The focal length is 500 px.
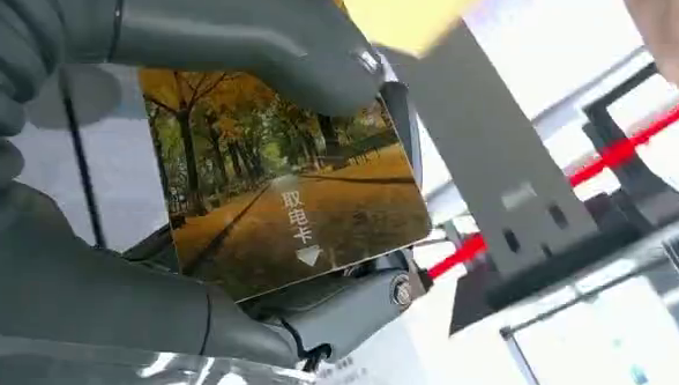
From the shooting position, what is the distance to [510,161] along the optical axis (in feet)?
3.616

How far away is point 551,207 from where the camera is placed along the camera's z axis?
40.08 inches

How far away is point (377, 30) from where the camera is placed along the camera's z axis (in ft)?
1.639

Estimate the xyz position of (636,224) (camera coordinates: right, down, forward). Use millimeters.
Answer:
(571, 62, 931)

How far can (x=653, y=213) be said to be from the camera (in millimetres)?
942

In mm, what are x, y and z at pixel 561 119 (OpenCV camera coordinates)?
(1517, -497, 3320)

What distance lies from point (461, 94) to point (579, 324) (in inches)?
103.05

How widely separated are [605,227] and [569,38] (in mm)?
1787

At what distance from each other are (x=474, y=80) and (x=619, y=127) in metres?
2.505

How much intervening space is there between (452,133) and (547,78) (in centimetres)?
189.6

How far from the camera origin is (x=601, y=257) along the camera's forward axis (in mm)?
927

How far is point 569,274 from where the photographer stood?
0.953m

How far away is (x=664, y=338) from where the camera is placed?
118.65 inches

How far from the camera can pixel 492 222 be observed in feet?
3.581

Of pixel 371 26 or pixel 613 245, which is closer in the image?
pixel 371 26

